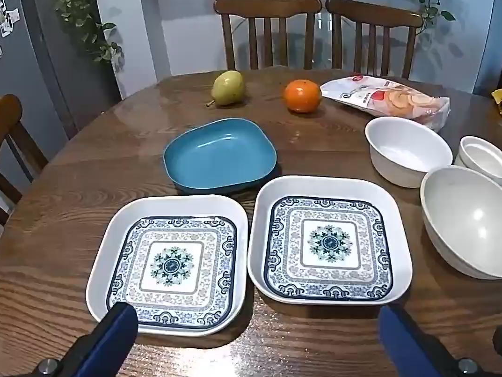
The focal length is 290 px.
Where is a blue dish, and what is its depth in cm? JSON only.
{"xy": [221, 160], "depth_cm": 35.7}
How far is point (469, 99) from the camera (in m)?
0.532
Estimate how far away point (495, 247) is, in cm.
24.0
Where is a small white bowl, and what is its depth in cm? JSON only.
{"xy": [484, 160], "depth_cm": 29.8}
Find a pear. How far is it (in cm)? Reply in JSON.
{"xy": [228, 87], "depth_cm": 43.6}
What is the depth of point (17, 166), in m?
1.018
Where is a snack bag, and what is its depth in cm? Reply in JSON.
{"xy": [389, 99], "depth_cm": 39.1}
